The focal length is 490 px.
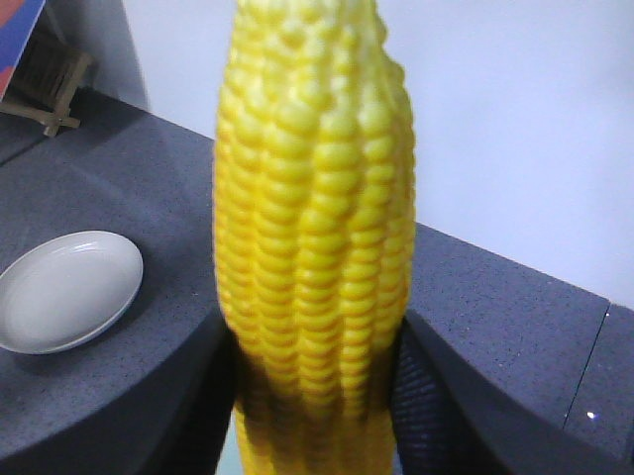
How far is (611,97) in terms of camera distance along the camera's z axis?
0.46 m

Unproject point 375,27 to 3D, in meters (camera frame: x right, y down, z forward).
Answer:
(0.009, -0.030, 0.077)

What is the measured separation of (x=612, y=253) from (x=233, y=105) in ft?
1.92

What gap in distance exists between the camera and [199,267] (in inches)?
26.90

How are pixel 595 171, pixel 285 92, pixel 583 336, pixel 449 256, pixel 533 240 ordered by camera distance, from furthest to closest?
pixel 449 256
pixel 533 240
pixel 583 336
pixel 595 171
pixel 285 92

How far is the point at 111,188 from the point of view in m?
0.83

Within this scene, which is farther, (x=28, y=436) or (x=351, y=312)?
(x=28, y=436)

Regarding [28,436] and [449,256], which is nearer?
[28,436]

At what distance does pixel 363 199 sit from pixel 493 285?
0.58m

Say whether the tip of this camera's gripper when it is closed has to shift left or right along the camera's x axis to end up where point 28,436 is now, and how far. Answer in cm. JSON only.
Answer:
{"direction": "left", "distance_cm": 30.7}

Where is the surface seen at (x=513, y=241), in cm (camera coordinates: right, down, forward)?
(24.9, 2.6, 62.7)

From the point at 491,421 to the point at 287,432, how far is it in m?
0.05

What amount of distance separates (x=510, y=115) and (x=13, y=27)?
0.73 meters

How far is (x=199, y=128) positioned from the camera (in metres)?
0.93

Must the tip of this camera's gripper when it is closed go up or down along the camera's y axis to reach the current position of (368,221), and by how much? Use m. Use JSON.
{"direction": "up", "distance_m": 0.030}

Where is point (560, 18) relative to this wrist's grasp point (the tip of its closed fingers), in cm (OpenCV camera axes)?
(21.7, -21.2, 32.3)

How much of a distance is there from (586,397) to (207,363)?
534 millimetres

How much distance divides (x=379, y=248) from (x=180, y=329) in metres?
0.57

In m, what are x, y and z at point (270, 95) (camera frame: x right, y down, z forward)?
(-0.007, -0.019, 0.074)

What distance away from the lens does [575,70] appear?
1.513 feet

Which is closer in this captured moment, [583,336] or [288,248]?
[288,248]

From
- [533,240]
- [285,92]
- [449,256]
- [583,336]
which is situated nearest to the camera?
[285,92]

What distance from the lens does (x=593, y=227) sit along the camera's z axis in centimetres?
54.5

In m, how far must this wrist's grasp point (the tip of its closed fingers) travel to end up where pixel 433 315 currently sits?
0.50

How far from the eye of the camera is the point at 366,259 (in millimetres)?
85

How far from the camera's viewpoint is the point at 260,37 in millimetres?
73

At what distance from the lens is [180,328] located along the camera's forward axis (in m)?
0.61
